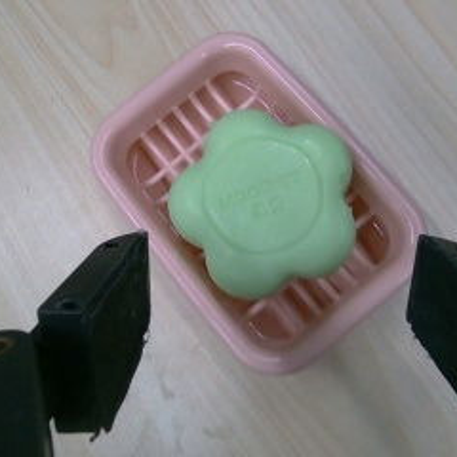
<question>gripper aperture needed for the green flower-shaped soap at pixel 261,212? A rough figure will do. Spell it out.</question>
<answer>Six centimetres</answer>
<question>I need the actual distance from the green flower-shaped soap at pixel 261,212 to the pink plastic soap dish at pixel 229,77, not the on-screen one. A rough figure will do. Spell it out.</question>
<answer>Seven centimetres</answer>
<question>Can you estimate how wide the pink plastic soap dish at pixel 229,77 actually is? A rough figure will do. Spell it out.</question>
<answer>Eight centimetres</answer>
<question>Who is nearer to the camera, the green flower-shaped soap at pixel 261,212 or the pink plastic soap dish at pixel 229,77?</question>
<answer>The green flower-shaped soap</answer>
